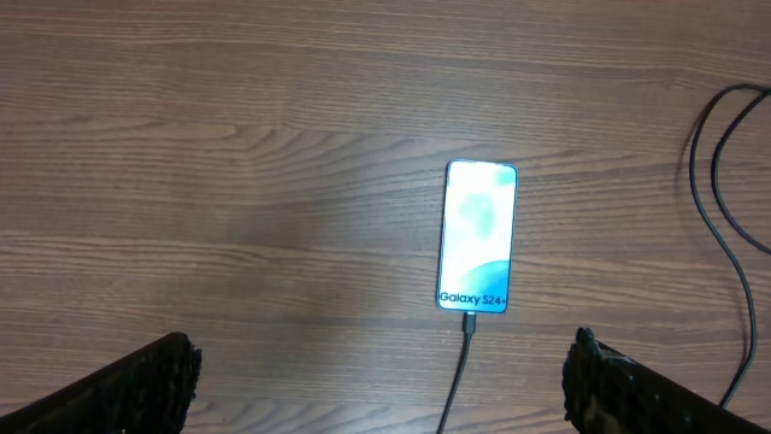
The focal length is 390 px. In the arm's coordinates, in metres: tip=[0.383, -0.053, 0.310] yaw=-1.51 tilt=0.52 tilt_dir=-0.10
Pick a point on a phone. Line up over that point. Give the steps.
Phone: at (480, 191)
Spot straight below the gripper: (357, 265)
Gap right in the image: about 0.128 m
Gap up in the image: about 0.079 m
Image right, in the arm's axes = (cos(yaw), sin(yaw)) = (cos(-1.51), sin(-1.51)) = (0.061, -0.998)
Image up, in the arm's axes = (-sin(yaw), cos(yaw)) = (0.998, 0.061)
Move = gap right * image right + gap up * image up = 0.128 * (0.061, -0.998) + 0.079 * (0.998, 0.061) = (0.087, -0.123) m
New position = tip + move = (0.383, -0.053) + (0.087, -0.123) = (0.470, -0.176) m
Distance to move = sqrt(0.087^2 + (-0.123)^2) = 0.151 m
Lined up before the move (within 0.02 m)? 0.151 >= 0.02, so no
